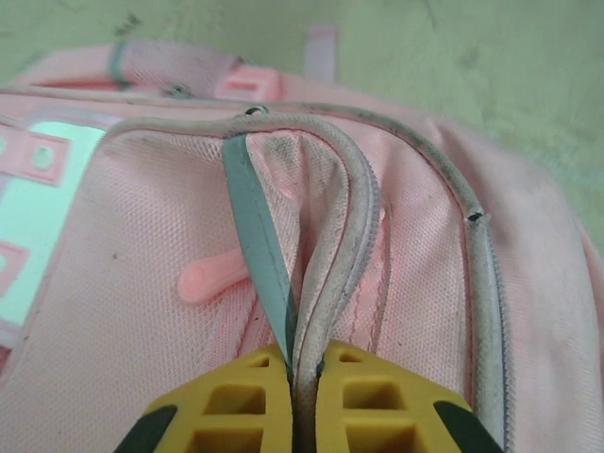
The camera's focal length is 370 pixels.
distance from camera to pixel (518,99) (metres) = 0.272
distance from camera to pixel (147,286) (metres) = 0.122
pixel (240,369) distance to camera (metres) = 0.076
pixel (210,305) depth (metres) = 0.119
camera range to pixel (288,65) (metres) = 0.309
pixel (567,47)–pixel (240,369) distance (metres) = 0.351
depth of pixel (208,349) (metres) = 0.117
